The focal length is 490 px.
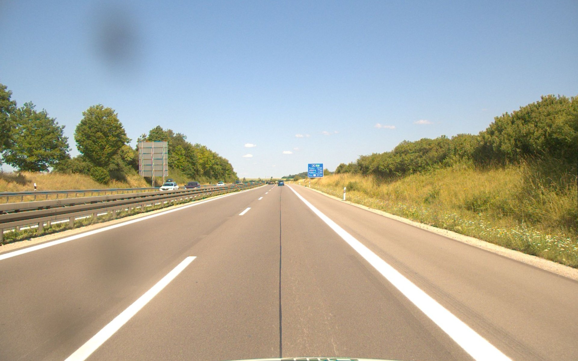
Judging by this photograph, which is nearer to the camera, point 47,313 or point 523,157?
point 47,313

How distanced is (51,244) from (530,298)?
10.1 metres

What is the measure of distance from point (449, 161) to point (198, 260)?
26.9 meters

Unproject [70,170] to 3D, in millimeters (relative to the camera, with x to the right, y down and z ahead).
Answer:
(-31674, -943, 68963)

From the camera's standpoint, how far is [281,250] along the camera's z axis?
10.6 metres

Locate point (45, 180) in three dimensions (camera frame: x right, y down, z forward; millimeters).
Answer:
(-25850, 315, 50540)

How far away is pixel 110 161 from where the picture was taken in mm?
65152

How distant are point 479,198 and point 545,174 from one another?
3.08 metres

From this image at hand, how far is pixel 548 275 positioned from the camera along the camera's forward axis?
8.13m

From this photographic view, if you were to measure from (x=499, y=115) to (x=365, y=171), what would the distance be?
3779 cm

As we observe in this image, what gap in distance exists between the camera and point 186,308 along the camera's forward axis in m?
5.88

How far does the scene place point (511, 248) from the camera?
1195 centimetres

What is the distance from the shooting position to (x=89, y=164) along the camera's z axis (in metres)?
72.8

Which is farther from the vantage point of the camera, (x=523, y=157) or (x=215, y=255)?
(x=523, y=157)

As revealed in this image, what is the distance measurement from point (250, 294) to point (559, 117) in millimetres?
17055

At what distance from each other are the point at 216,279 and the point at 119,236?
6639 mm

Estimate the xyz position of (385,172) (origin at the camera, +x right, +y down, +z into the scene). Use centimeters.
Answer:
(824, -44, 4365)

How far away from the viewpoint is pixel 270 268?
8.42 meters

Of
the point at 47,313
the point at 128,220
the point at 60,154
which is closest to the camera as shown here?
the point at 47,313

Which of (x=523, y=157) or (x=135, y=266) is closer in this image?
(x=135, y=266)

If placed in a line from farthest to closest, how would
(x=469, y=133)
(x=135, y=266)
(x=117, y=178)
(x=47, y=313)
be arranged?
(x=117, y=178) > (x=469, y=133) > (x=135, y=266) > (x=47, y=313)

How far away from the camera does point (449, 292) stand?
6.77 metres

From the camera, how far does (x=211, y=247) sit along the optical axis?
36.6 ft
